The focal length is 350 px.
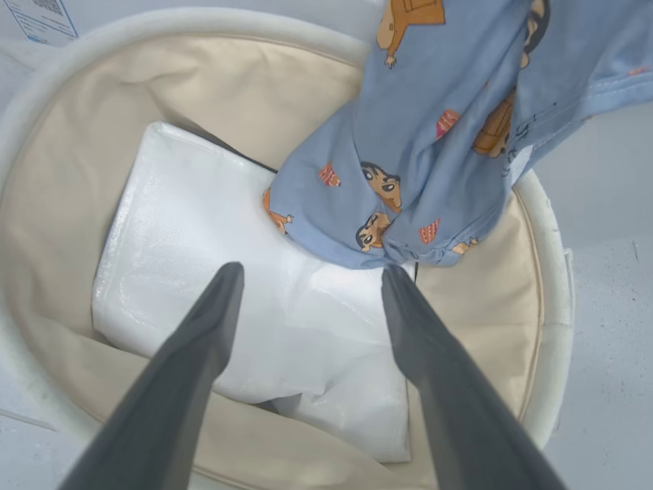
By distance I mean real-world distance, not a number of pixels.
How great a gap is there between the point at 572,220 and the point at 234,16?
0.344m

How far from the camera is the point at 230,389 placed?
0.853ft

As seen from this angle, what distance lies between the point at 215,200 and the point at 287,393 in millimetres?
167

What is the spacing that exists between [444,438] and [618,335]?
61.8 centimetres

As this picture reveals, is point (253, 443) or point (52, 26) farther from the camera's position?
point (52, 26)

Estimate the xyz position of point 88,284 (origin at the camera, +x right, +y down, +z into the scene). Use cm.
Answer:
(-16.4, 2.7, 24.0)

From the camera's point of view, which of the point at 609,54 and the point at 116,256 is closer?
the point at 609,54

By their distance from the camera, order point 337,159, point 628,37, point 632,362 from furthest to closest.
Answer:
point 632,362 > point 337,159 > point 628,37

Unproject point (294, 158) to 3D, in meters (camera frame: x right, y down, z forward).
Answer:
(-0.026, -0.070, 0.284)

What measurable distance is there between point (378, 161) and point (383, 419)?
0.646ft

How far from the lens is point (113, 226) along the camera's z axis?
0.259m

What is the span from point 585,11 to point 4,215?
273 mm

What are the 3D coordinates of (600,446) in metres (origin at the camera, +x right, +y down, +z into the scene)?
(0.367, 0.271, 0.467)

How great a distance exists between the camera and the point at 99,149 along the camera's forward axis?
0.229 m

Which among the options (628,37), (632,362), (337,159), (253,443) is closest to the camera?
(628,37)

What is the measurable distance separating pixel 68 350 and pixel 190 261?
12.1cm

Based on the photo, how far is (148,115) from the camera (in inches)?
9.97

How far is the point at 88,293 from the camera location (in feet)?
0.785

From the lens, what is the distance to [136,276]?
10.49 inches

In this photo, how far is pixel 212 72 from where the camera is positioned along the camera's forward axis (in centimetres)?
23.8

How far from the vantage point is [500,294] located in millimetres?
241

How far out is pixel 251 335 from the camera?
307 mm

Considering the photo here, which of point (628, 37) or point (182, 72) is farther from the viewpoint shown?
point (182, 72)
